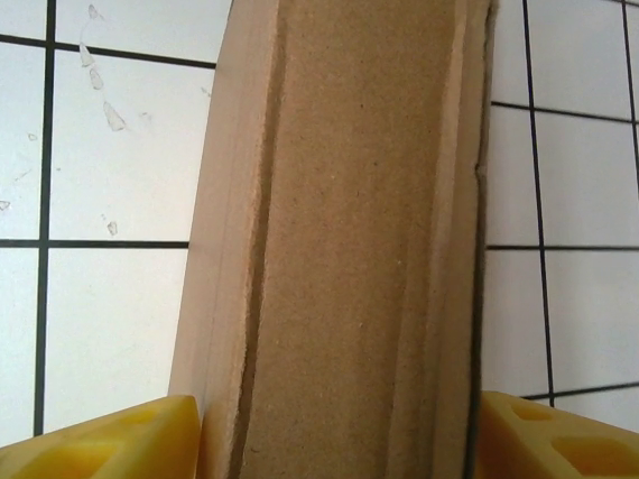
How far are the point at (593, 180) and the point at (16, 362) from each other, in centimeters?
Approximately 37.8 cm.
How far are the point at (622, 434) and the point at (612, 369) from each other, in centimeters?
Approximately 29.9 cm.
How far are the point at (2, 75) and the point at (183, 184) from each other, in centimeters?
Approximately 9.6 cm.
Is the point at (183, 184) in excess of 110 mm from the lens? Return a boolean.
True
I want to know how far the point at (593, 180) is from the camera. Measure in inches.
Approximately 12.8 in.
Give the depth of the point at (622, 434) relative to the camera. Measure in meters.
Approximately 0.068 m.
